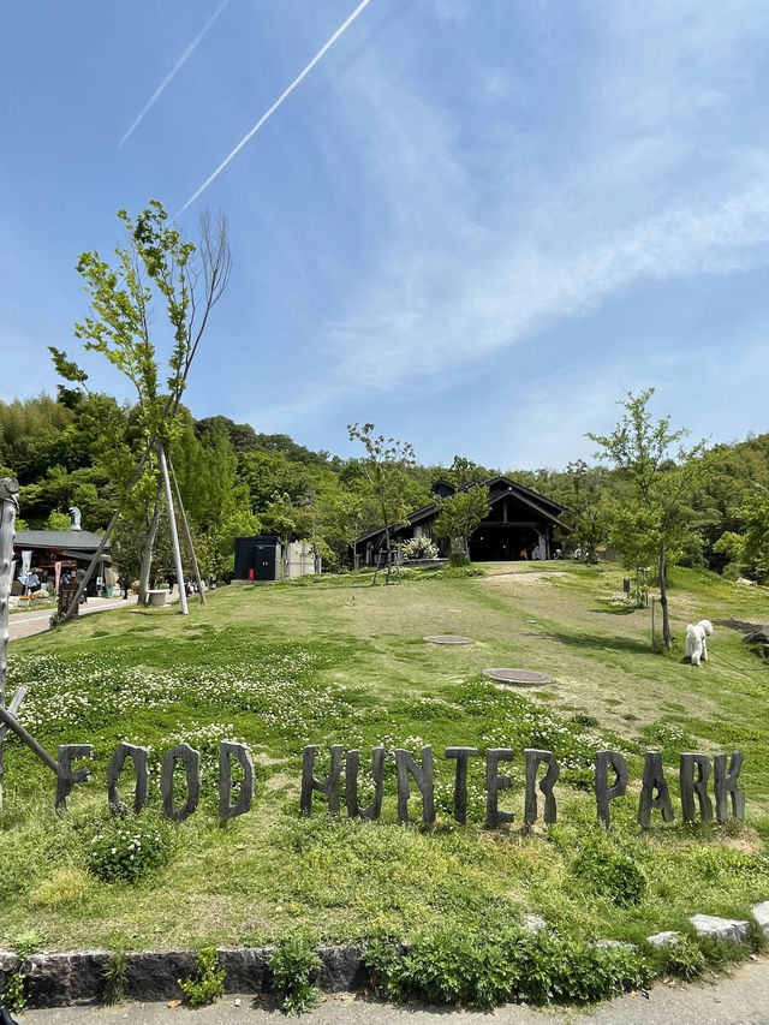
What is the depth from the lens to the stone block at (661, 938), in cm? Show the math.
Opposite edges: (647, 941), (680, 937)
Actual size across the view ≈ 27.5 cm
Apparent size = √((680 − 647)² + (941 − 937)²) = 33 px
Focal length ≈ 610 px
Depth = focal length × actual size ÷ apparent size = 610 × 27.5 ÷ 33 = 508.3 cm
